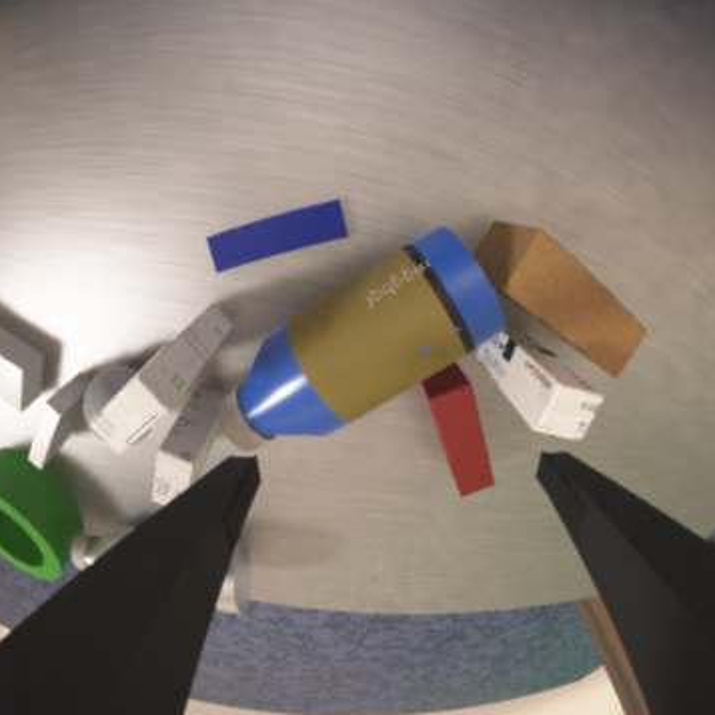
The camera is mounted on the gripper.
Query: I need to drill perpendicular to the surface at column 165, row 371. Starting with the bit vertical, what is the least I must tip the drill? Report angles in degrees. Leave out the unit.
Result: 90
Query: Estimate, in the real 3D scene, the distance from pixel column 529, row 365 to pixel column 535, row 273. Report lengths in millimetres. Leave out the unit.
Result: 38
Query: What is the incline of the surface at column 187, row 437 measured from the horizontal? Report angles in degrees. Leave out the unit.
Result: 90
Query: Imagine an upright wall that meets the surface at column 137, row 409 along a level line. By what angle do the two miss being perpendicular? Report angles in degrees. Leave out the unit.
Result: 0
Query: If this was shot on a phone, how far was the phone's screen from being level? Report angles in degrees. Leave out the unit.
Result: 23
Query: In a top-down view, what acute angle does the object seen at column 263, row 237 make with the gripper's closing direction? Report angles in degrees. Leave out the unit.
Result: 12
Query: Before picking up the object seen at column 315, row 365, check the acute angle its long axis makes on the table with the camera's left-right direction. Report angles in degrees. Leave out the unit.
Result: 33
